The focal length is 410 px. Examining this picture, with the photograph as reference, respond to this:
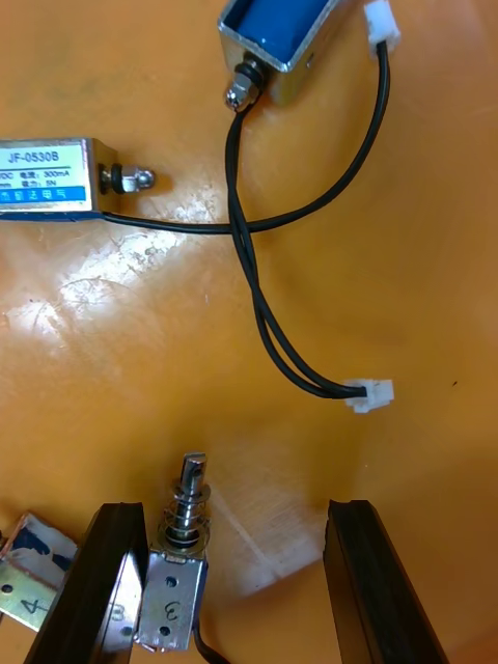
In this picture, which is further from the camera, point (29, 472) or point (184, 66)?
point (29, 472)

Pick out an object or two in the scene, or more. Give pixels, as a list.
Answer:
- black cable (254, 280)

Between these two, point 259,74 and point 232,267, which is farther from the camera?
point 232,267

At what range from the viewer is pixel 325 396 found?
2.80 inches

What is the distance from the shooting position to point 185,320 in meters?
0.10

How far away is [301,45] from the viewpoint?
68 mm

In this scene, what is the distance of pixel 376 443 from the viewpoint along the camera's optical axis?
0.10 meters

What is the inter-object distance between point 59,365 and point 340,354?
0.225 feet

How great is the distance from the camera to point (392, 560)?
0.08 meters

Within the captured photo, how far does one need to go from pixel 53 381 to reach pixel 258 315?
0.186 ft

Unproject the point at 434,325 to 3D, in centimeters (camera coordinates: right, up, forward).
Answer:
(4.6, -0.1, 9.7)

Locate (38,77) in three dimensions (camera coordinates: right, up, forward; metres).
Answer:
(-0.042, 0.052, 0.085)

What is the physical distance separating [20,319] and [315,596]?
4.33 inches

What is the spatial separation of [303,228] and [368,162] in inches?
0.77

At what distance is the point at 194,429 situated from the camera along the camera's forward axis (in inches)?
4.07

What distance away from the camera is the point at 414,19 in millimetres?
81

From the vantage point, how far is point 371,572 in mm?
77
